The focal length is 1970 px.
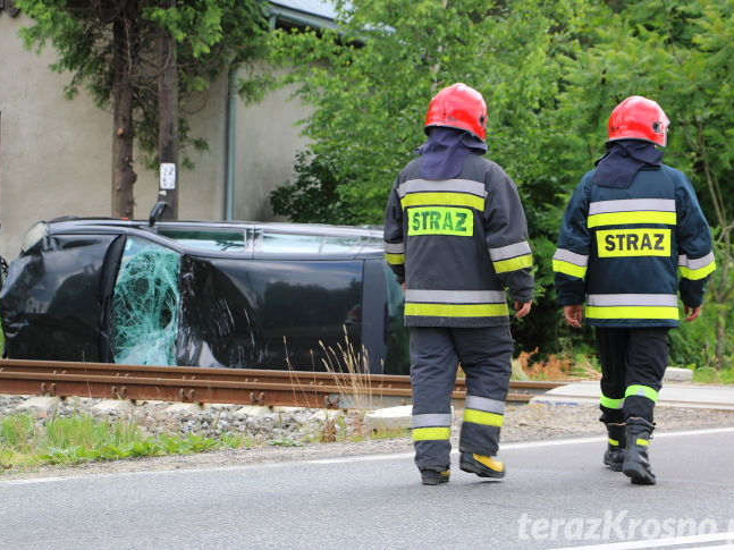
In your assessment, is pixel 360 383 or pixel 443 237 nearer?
pixel 443 237

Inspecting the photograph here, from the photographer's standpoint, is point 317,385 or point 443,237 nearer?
point 443,237

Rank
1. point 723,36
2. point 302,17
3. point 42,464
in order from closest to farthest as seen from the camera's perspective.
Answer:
point 42,464
point 723,36
point 302,17

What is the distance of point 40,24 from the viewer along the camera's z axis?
1056 inches

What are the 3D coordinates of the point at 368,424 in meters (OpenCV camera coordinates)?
(0.01, 1.01, 13.32)

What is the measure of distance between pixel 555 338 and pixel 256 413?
46.0 feet

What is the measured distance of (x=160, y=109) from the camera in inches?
1075

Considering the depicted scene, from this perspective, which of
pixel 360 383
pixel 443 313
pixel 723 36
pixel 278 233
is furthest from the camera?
pixel 723 36

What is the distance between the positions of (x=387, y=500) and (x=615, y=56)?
54.9 feet

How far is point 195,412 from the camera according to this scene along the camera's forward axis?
15817 millimetres

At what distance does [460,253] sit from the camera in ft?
31.8

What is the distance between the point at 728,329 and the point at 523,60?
15.1ft

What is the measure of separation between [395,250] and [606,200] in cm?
112

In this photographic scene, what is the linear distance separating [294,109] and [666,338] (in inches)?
998

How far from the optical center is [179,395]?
53.6 feet

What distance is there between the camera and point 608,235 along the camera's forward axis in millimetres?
10069

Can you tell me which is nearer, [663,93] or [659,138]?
[659,138]

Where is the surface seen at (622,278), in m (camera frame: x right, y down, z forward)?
(1.29, 0.02, 9.97)

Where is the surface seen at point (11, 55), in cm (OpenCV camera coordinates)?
(-564, -350, 3128)

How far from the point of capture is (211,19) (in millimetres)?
26574

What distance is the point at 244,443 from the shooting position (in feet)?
43.5

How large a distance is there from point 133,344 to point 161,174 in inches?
286

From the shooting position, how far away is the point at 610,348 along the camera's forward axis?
405 inches
